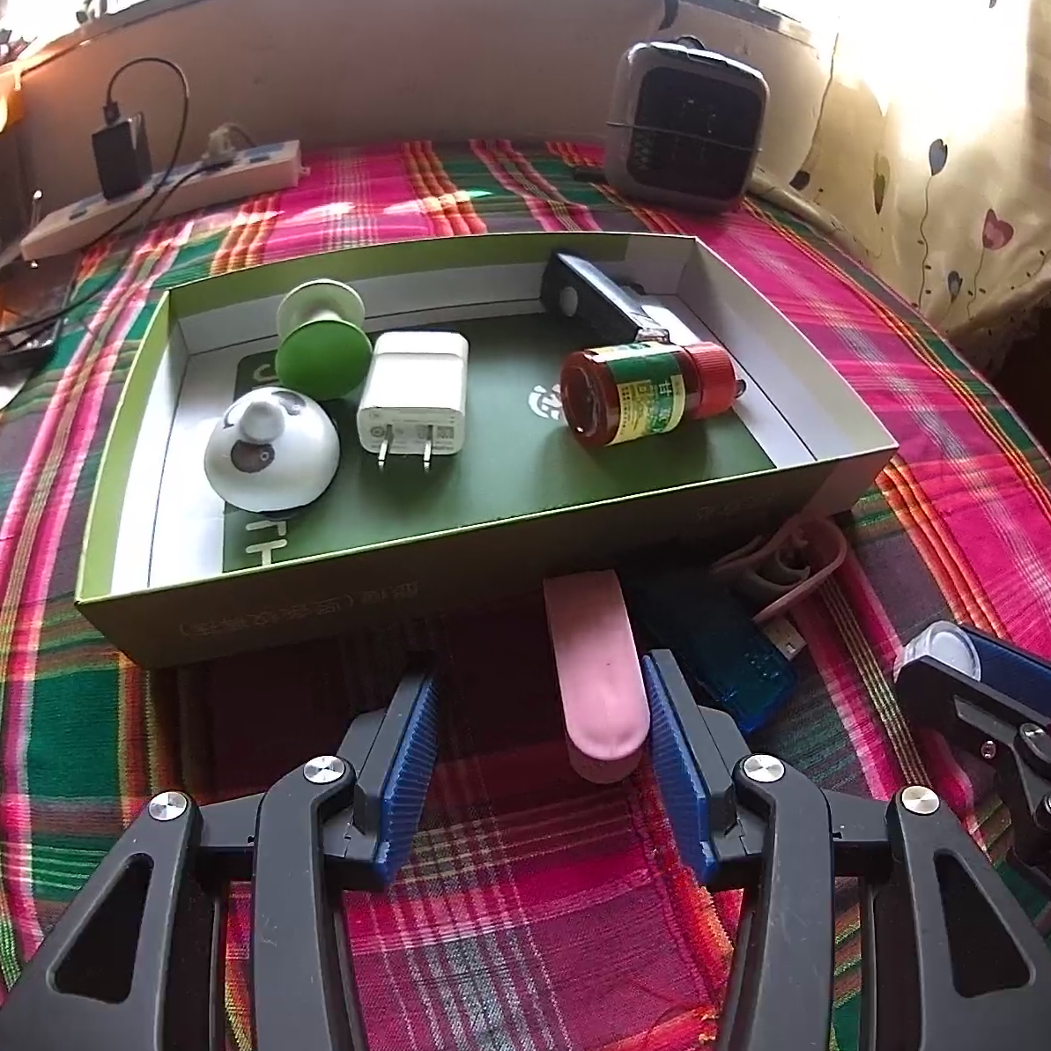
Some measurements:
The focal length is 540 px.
| the white charger located at 412,403 distance from viewpoint (millimetres) | 154 |
| which nearer the green open box located at 126,491 or the dark heater located at 685,125 | green open box |
| the pink clip located at 795,566 camera range (millimetres) | 150 |
| the power strip located at 161,200 distance from viewpoint (millimetres) | 282 |
| estimated width of the white charger located at 412,403 (millimetres) | 32 |
| nearest to cam (the blue USB stick located at 725,640|the red-capped bottle located at 641,394) | blue USB stick |
